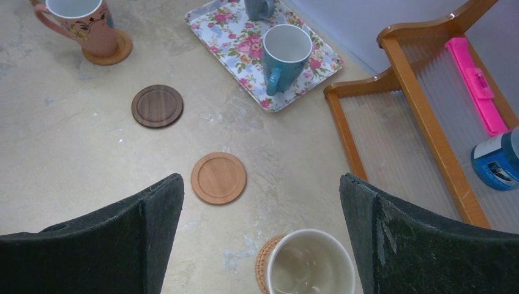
Against the floral rectangular tray at pixel (232,46), is the cream ceramic mug at pixel (312,266) positioned right or left in this shot?
Right.
The cream ceramic mug at pixel (312,266) stays put while the floral rectangular tray at pixel (232,46) is moved to it. Is that move closer to the camera or farther from the camera?
Closer.
The smooth tan wooden coaster at pixel (218,177) stays put; if you carried the cream ceramic mug at pixel (312,266) there, would you move it right or left across the image?
Left.
Work out the camera-relative left/right, up/down and forward/back move that takes the cream ceramic mug at pixel (312,266) to the spot where the light blue mug at pixel (284,51) is. Roughly is fine.
1 in left, 13 in up, 4 in forward.
